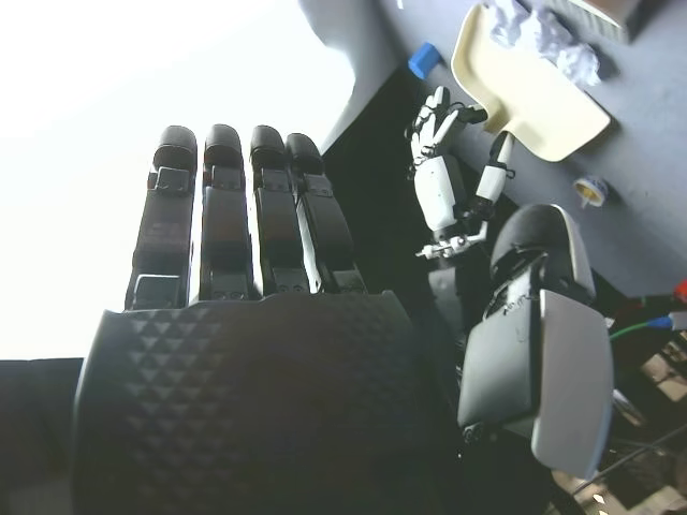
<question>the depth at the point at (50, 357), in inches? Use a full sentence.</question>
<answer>From the lens, the point at (50, 357) is about 23.9 inches away.</answer>
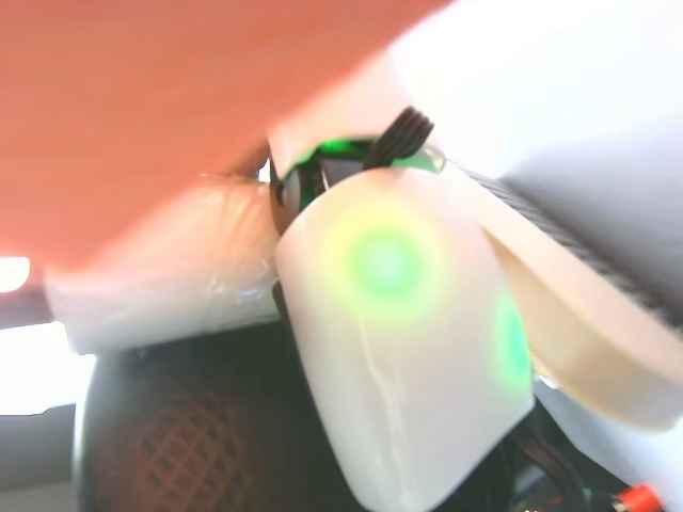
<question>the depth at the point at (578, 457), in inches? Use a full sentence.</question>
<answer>From the lens, the point at (578, 457) is about 23.3 inches away.</answer>
